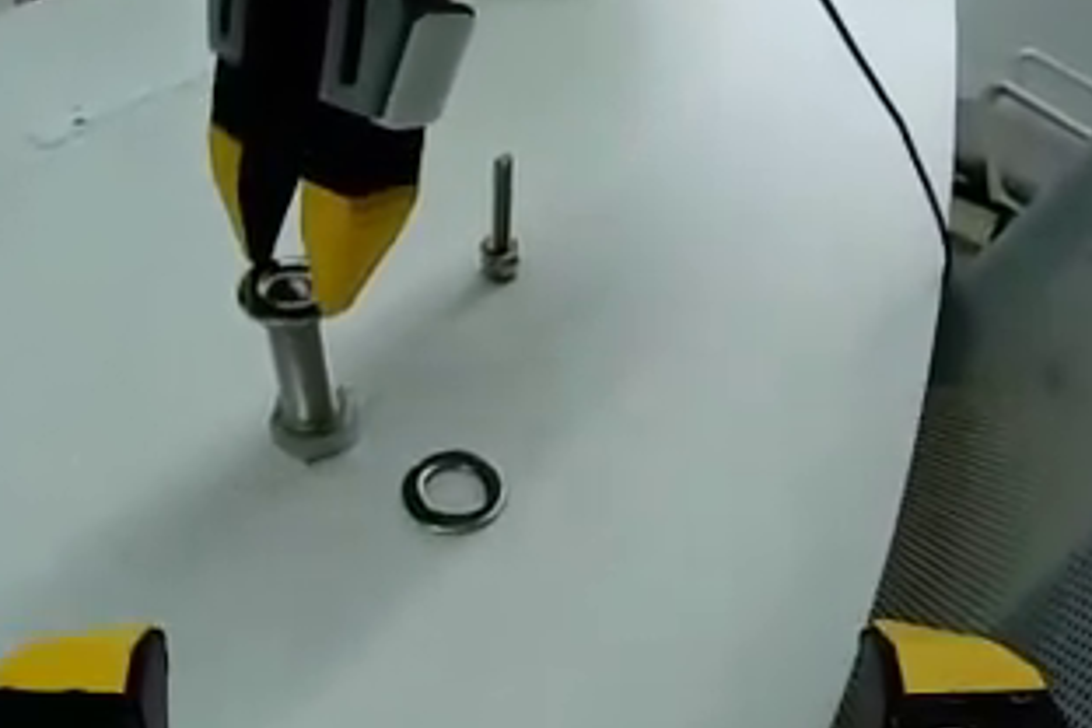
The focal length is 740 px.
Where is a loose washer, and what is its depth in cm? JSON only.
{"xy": [456, 495], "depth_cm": 25.5}
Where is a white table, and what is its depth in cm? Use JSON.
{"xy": [33, 264], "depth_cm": 35.6}
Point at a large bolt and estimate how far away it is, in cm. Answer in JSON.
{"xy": [306, 400], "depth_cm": 25.0}
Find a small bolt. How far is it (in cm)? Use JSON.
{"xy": [502, 239], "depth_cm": 35.0}
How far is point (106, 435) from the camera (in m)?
0.27
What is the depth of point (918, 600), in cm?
22.7
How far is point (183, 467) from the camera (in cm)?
25.7
